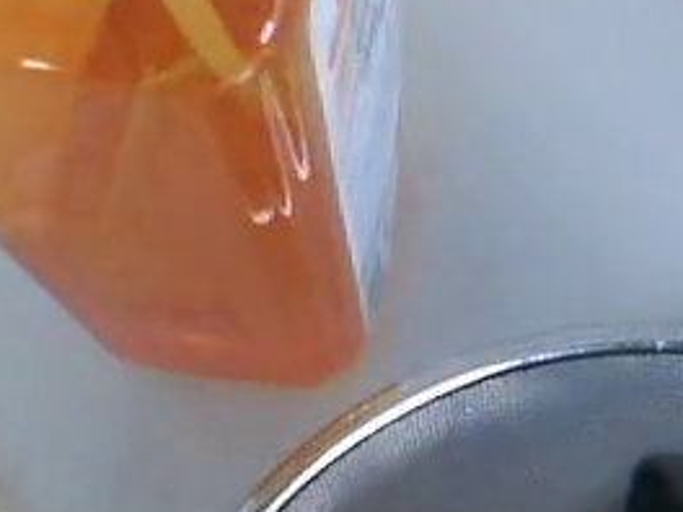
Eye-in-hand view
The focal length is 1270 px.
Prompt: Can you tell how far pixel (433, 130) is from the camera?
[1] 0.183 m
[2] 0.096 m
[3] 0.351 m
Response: 3

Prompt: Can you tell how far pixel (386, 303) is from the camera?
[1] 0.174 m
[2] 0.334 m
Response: 2

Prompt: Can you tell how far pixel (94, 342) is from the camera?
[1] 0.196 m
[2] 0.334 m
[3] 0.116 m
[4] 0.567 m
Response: 2

